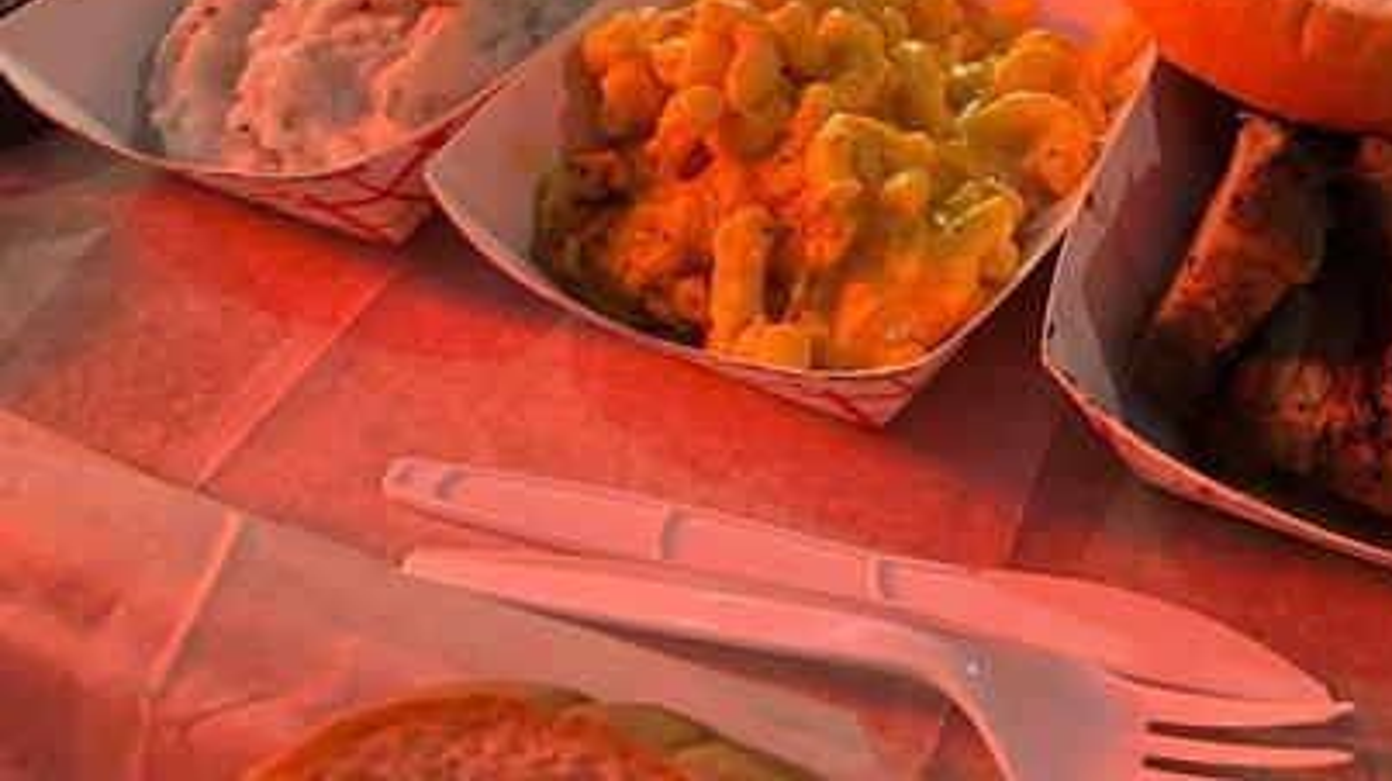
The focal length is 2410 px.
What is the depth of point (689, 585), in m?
0.399
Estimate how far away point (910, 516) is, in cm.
42.0
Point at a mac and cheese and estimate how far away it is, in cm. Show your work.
Position in the image: (823, 153)
Edge pixels: (540, 236), (1113, 63)
Size in the image = √((1113 - 540)² + (236 - 63)²) = 599 px
Physical size ≈ 11.1 cm
Depth = focal length · physical size / size in the image = 2410 · 11.1 / 599 = 44.7 cm
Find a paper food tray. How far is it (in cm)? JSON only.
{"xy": [1155, 247], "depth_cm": 45.3}
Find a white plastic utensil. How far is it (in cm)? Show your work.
Position in the image: (861, 578)
Edge pixels: (385, 475), (1324, 689)
Size in the image = √((1324 - 385)² + (689 - 475)²) = 963 px
Physical size ≈ 16.0 cm
Depth = focal length · physical size / size in the image = 2410 · 16.0 / 963 = 40.0 cm
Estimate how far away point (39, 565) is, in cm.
37.8
